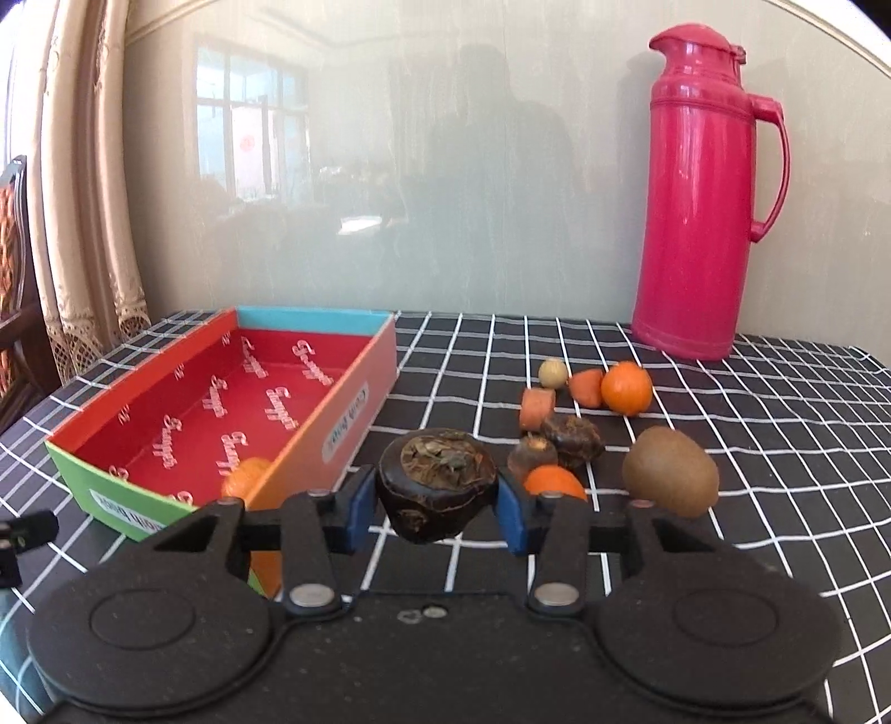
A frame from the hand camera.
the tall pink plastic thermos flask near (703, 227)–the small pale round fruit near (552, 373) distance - 0.24 meters
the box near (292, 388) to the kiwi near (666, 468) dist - 0.30 meters
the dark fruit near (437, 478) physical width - 0.03 meters
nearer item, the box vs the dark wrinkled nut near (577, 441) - The dark wrinkled nut
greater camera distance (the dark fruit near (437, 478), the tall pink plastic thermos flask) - The tall pink plastic thermos flask
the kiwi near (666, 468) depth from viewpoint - 0.20 meters
